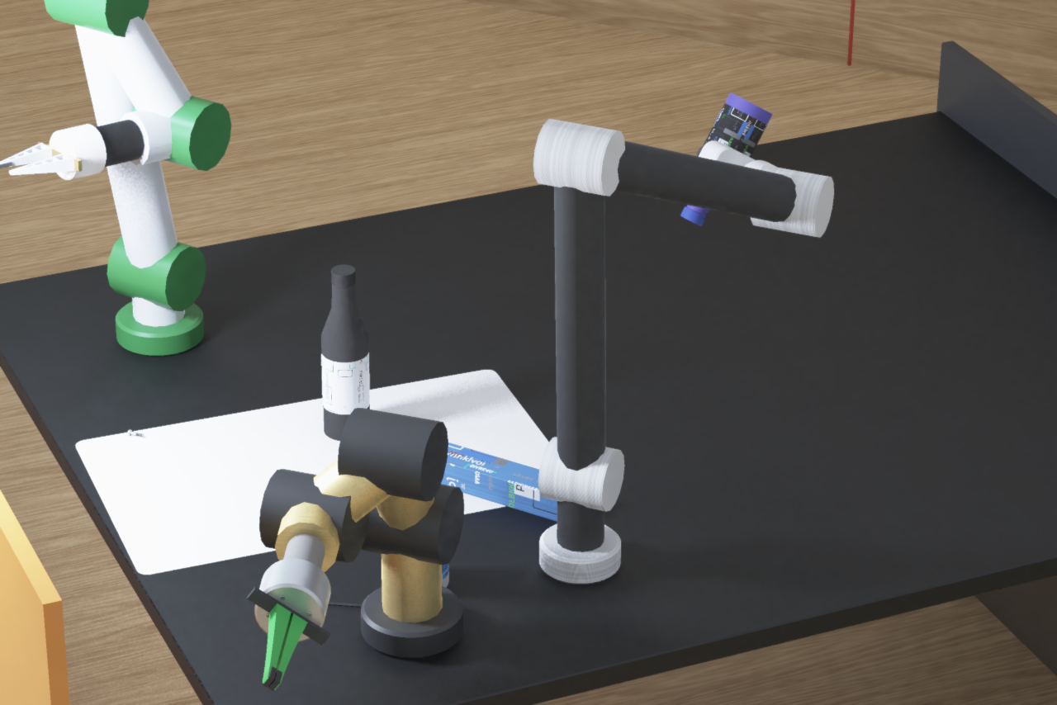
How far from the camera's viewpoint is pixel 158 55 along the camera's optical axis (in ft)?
13.055

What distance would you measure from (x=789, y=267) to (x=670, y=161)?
36.58 inches

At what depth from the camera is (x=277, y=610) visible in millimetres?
3308

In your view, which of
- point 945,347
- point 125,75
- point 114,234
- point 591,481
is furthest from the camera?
point 114,234

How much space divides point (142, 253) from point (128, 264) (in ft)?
0.120

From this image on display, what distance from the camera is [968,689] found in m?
4.910

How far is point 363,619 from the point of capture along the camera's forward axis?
3.618 meters

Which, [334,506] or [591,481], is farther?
[591,481]

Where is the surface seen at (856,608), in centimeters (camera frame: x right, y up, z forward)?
(38.6, -30.0, 371.0)

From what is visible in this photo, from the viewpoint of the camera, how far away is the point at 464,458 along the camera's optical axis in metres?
3.925

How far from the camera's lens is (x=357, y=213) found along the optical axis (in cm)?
636.7

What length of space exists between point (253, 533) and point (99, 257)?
2.437 metres

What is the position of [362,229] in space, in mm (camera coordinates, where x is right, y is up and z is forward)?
(-241, 177, 4566)

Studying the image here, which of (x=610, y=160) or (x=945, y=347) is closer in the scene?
(x=610, y=160)

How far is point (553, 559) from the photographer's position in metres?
3.736

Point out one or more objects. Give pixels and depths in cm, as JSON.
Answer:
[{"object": "box", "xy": [497, 480], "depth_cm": 388.6}]

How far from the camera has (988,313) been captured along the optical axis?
4.353 m

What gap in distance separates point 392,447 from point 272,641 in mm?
285
